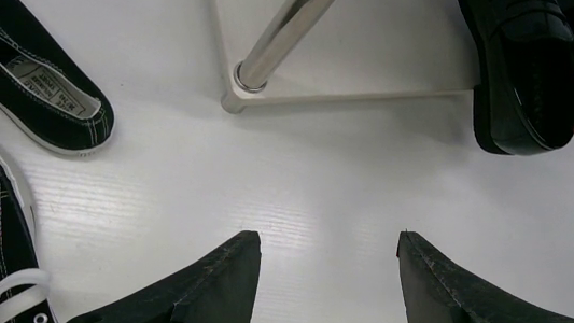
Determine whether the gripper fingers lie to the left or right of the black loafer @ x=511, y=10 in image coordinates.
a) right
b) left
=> b
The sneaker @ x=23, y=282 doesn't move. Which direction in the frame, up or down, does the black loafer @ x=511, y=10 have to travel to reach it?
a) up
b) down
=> b
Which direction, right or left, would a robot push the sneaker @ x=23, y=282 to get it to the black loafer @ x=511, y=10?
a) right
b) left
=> a
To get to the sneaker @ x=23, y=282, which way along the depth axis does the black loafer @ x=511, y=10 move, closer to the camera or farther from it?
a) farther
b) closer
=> b
